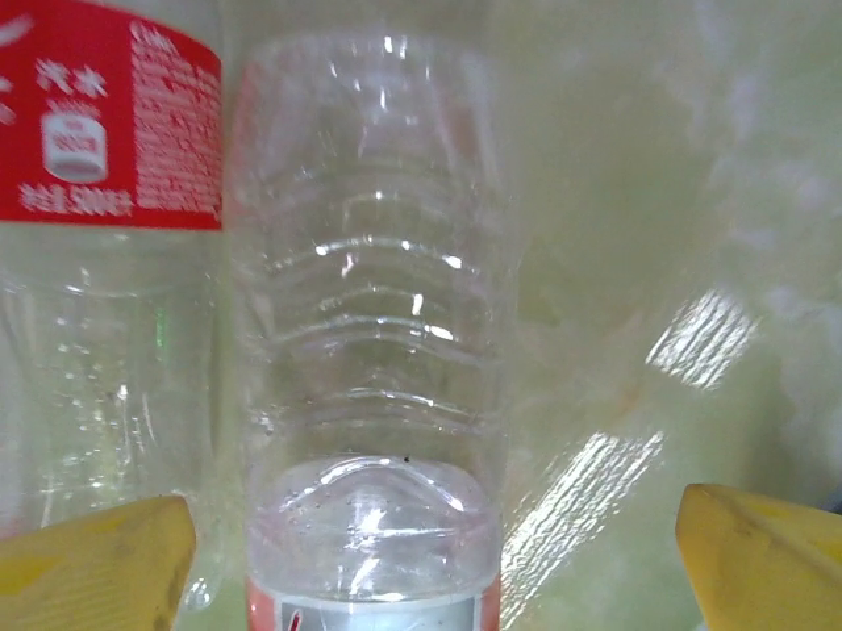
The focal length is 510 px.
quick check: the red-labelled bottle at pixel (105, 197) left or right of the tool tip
left
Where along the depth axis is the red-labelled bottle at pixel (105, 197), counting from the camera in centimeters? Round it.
11
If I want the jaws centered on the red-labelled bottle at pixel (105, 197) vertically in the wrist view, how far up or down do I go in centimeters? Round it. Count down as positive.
-5
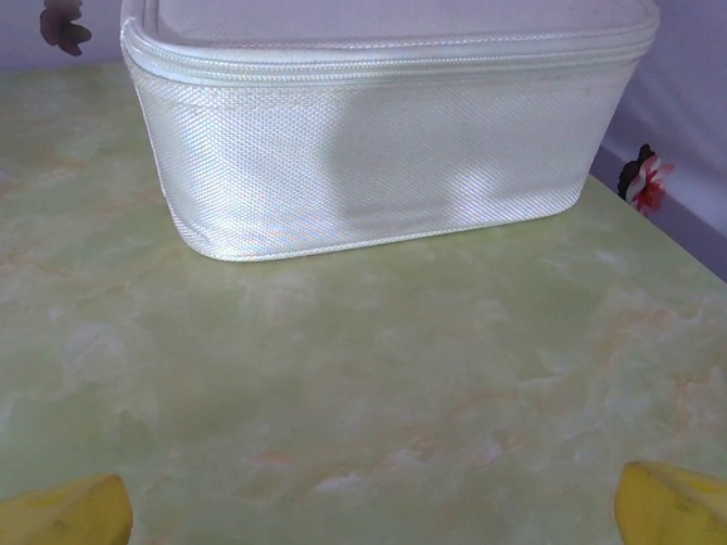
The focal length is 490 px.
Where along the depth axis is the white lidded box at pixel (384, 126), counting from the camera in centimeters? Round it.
19
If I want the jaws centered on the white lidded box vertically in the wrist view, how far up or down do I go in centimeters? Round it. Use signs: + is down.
-5
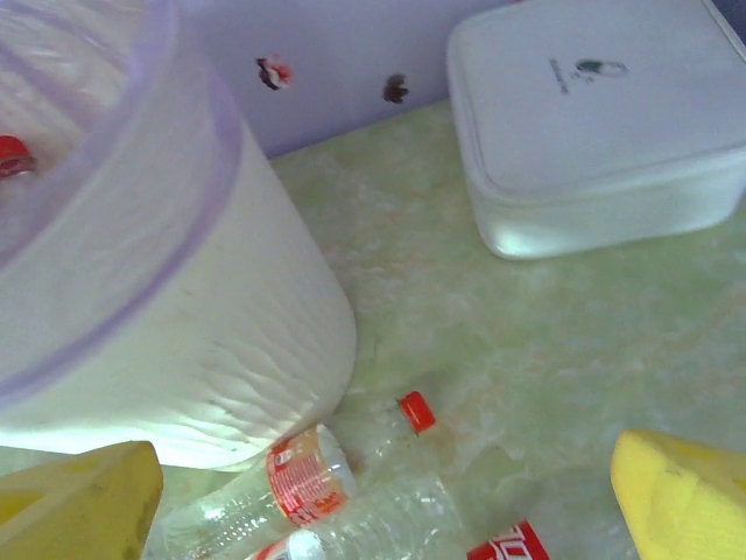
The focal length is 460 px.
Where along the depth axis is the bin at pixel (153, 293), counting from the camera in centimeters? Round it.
19
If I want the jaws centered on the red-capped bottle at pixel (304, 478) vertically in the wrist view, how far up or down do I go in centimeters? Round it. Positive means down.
19
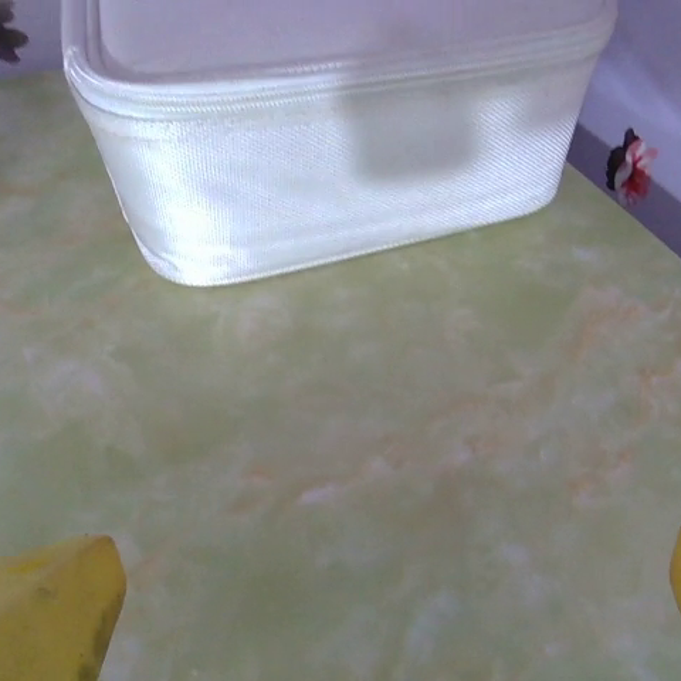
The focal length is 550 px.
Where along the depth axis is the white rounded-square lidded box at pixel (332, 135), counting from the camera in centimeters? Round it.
21
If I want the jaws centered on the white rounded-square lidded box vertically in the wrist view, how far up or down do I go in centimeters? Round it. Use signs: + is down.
-6
